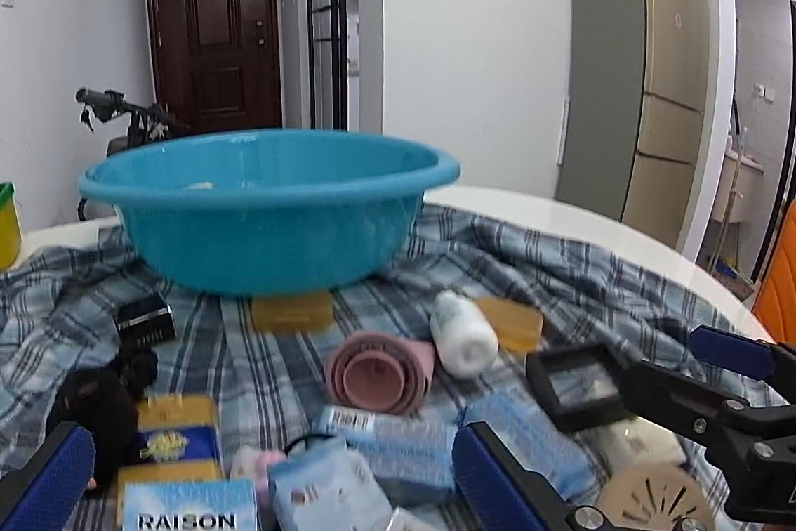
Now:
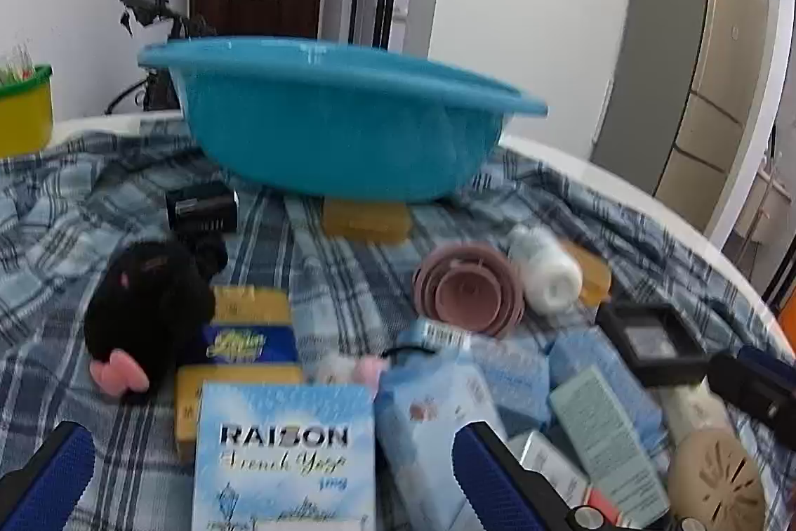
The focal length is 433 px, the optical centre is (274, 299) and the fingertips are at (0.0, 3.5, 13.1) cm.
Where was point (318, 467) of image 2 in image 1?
out of view
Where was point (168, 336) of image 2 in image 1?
[105, 445]
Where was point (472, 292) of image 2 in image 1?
[383, 372]
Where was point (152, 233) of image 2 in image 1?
[104, 347]
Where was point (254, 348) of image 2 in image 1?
[178, 448]
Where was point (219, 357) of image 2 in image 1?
[150, 457]
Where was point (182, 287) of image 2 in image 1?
[109, 408]
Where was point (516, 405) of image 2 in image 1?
[416, 476]
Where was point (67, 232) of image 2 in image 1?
[34, 350]
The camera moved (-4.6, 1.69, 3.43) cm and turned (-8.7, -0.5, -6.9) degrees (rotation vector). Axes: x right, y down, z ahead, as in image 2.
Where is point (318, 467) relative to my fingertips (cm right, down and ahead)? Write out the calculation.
Match in image 1: out of view, so can't triangulate
Depth by eye ≈ 12.4 cm
Right of the camera ≈ 1.3 cm
Down from the camera ≈ 5.1 cm
From the fingertips = (right, down, depth) − fingertips = (1.3, 5.1, 12.4) − (0.0, 3.5, 13.1) = (1.3, 1.6, -0.7) cm
Would the fingertips close on that exact spot? maybe
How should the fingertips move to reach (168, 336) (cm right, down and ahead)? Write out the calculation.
Match in image 1: (105, 445)
Lens distortion: too large to triangulate
Depth by eye ≈ 16.3 cm
Right of the camera = (x − centre x) × depth ÷ focal length = (168 − 274) × 16.3 ÷ 433 = -4.0 cm
Down from the camera = (y − centre y) × depth ÷ focal length = (336 − 299) × 16.3 ÷ 433 = 1.4 cm
From the fingertips = (right, down, depth) − fingertips = (-4.0, 1.4, 16.3) − (0.0, 3.5, 13.1) = (-4.0, -2.1, 3.2) cm
Would the fingertips close on that exact spot? no
